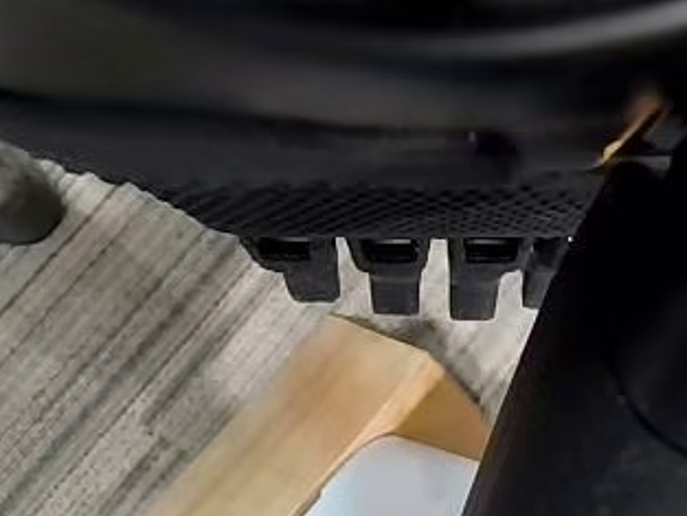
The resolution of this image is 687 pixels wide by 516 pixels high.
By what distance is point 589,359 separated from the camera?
0.062m

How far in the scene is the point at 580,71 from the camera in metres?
0.053

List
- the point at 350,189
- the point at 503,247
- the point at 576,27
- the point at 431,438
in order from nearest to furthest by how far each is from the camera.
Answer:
1. the point at 576,27
2. the point at 350,189
3. the point at 503,247
4. the point at 431,438

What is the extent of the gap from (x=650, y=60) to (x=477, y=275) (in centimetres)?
11.0

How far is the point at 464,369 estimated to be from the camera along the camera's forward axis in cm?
68.1

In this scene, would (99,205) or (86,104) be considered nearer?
(86,104)

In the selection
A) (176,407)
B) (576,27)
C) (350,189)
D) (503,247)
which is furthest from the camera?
(176,407)

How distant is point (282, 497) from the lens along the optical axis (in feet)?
1.585

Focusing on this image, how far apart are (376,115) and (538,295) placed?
0.115 meters

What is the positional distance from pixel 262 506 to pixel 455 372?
0.265m

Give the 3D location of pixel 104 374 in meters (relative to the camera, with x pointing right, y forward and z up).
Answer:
(-0.192, 0.568, -0.097)

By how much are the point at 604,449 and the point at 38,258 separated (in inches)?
21.97

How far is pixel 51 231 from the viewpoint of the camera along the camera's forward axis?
1.820 ft

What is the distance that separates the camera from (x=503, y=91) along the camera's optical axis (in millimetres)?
56

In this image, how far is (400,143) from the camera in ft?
0.209

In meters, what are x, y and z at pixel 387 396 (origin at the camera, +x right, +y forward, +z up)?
(0.033, 0.491, -0.104)

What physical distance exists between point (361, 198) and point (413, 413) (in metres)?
0.405

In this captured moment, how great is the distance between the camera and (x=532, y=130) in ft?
0.199

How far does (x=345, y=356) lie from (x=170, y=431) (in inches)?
6.53

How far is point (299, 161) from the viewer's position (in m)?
0.067

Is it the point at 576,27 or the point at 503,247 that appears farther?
the point at 503,247

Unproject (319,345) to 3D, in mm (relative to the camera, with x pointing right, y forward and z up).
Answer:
(-21, 600, -80)

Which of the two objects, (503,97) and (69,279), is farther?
(69,279)
